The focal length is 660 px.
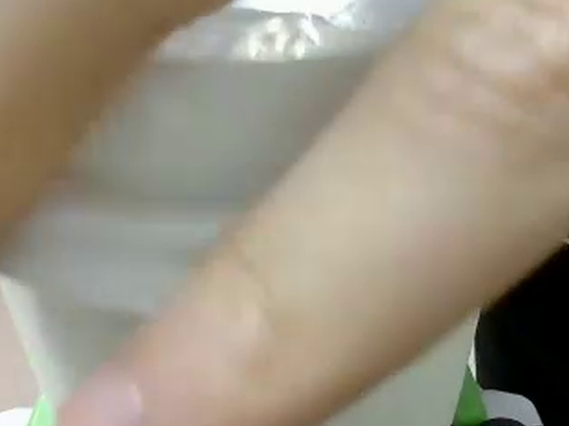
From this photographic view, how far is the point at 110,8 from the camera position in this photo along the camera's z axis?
45mm

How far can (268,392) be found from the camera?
4.9cm

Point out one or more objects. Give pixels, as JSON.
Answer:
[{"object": "white lid", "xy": [336, 19]}]

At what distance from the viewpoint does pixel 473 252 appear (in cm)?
4.6

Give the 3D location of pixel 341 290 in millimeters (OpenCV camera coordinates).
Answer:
(4, 5, 47)

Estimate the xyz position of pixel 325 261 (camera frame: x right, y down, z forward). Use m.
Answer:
(0.003, 0.003, 0.047)

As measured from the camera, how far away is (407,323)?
0.048 meters

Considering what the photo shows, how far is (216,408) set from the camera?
5.0cm

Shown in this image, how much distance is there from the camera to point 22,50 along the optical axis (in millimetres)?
45

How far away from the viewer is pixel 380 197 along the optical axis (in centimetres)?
4.6

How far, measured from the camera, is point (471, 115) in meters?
0.044
